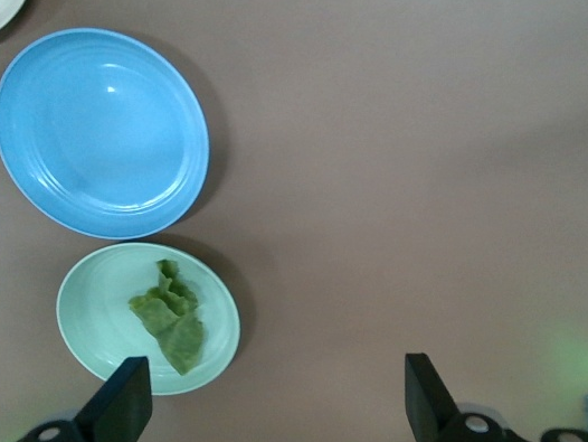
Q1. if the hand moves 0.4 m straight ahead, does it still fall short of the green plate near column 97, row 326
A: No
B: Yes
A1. A

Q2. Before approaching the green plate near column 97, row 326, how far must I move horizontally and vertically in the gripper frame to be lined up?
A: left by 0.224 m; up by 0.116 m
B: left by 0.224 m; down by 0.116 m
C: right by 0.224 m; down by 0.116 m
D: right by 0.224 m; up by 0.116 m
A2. B

